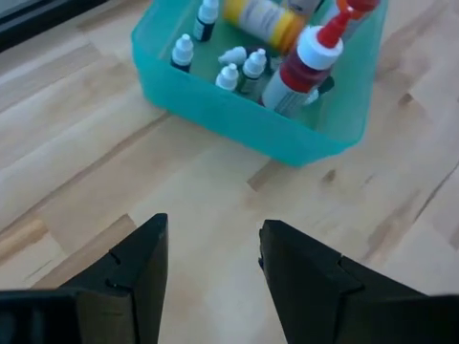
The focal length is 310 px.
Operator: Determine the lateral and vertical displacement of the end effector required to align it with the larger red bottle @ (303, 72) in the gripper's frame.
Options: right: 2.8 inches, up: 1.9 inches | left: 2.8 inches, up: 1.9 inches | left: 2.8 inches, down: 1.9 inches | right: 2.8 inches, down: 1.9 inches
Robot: right: 2.8 inches, up: 1.9 inches
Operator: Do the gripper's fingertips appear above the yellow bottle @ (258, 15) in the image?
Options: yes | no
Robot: no
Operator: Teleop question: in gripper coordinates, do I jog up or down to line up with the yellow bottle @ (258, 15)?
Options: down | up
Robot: up
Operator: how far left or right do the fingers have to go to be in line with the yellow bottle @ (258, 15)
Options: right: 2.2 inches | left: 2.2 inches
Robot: right: 2.2 inches
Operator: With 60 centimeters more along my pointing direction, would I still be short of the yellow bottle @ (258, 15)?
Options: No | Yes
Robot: No
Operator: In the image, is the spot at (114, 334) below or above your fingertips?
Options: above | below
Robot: below
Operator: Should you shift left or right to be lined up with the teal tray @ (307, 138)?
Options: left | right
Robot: right
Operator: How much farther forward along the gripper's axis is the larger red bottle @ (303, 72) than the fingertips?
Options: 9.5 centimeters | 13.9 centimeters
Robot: 13.9 centimeters
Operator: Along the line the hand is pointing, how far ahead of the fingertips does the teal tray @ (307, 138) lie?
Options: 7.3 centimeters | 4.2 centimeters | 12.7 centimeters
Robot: 12.7 centimeters
